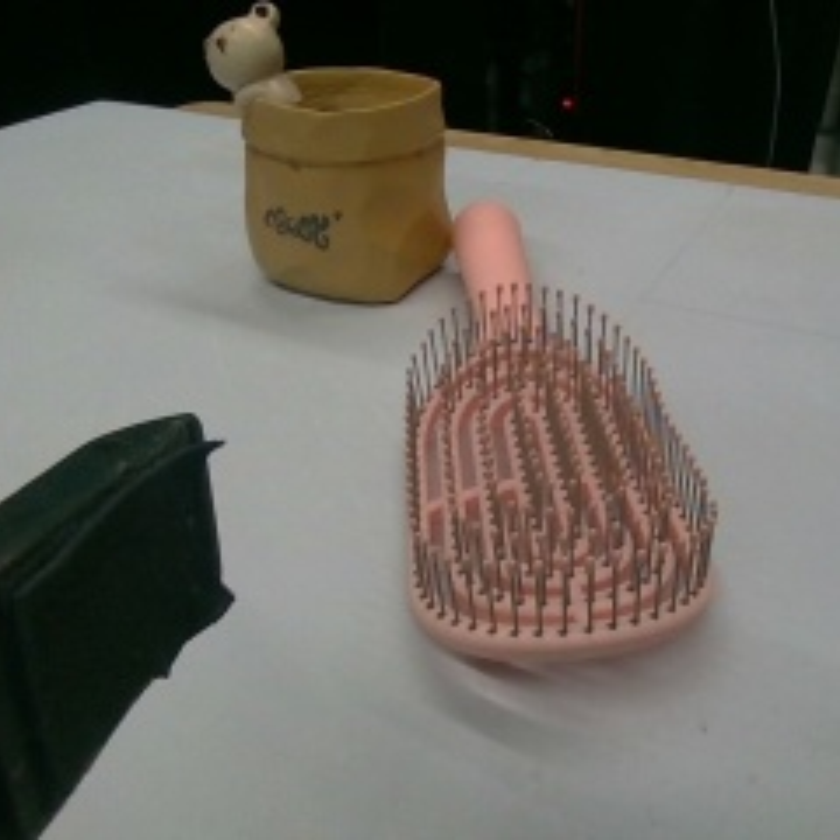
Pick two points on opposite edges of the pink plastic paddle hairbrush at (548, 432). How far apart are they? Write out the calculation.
True size: about 8.0 cm
Edges: (407, 432), (677, 432)
Apparent size = 677 - 407 = 270 px
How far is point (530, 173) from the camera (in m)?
0.436
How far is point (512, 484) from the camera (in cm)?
19.4
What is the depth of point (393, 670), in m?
0.165
